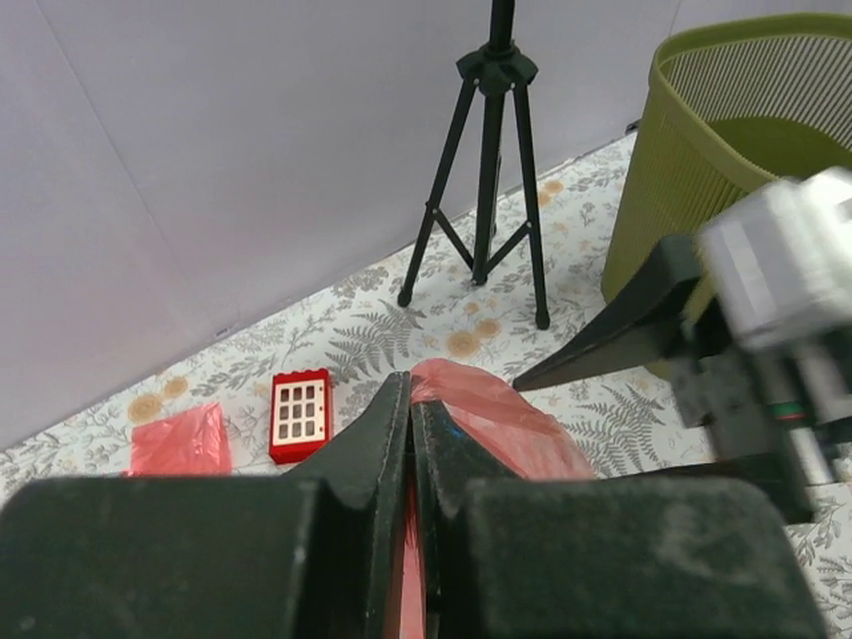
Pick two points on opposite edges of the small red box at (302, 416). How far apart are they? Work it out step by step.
Physical span ≈ 6.5 cm
Endpoints: (270, 416), (330, 416)
Span in the image = 330 - 270 = 60 px
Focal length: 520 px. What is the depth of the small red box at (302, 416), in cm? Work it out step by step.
Distance = focal length · physical span / span in the image = 520 · 6.5 / 60 = 56.3 cm
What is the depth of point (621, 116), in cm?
87.5
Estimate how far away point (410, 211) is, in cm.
73.2
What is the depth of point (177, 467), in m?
0.57
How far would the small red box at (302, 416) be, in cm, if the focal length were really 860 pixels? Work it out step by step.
Distance = focal length · physical span / span in the image = 860 · 6.5 / 60 = 93.2 cm
